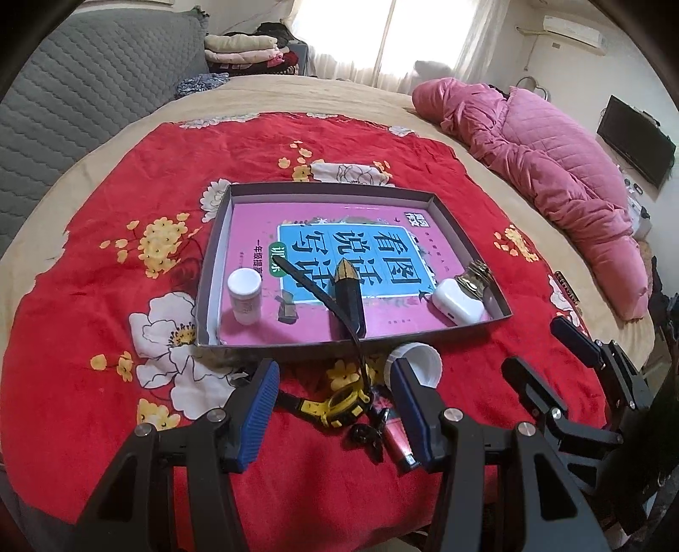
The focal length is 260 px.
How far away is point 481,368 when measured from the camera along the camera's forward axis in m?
0.234

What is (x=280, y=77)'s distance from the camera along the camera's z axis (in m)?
1.112

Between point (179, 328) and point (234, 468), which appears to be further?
point (179, 328)

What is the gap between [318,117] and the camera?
58.1 cm

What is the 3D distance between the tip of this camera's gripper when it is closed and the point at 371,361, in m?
0.102

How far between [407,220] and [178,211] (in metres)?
0.313

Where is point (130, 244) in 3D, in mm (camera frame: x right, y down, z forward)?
(-245, -62, 234)

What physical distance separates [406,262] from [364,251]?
0.052 m

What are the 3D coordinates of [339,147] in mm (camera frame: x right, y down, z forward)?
(6, -304, 467)

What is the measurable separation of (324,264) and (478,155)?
776mm

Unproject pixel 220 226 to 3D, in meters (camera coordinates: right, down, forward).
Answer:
(-0.128, -0.078, 0.260)

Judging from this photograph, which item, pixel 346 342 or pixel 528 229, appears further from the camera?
pixel 528 229

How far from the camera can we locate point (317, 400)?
0.652ft

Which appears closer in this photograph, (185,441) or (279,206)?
(185,441)

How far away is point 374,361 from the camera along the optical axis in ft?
0.741

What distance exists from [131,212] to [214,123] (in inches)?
15.29

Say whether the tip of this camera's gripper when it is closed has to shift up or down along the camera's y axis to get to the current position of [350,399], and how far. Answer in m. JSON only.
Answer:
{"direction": "down", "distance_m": 0.036}

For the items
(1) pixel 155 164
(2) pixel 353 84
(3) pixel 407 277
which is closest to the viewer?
(3) pixel 407 277

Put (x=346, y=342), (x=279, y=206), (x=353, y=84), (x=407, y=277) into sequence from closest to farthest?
1. (x=346, y=342)
2. (x=407, y=277)
3. (x=279, y=206)
4. (x=353, y=84)

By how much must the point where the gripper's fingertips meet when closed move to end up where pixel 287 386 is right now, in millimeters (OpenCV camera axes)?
(-39, 38, 69)

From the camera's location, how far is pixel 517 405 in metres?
0.206

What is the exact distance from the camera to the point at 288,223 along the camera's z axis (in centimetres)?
30.2

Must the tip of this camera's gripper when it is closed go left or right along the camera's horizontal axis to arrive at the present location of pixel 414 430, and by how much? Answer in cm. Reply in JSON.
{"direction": "right", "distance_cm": 2.7}

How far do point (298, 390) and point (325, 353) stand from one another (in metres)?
0.038

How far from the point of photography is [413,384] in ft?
0.314

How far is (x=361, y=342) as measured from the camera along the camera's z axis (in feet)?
0.631

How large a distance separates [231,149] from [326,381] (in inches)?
17.62
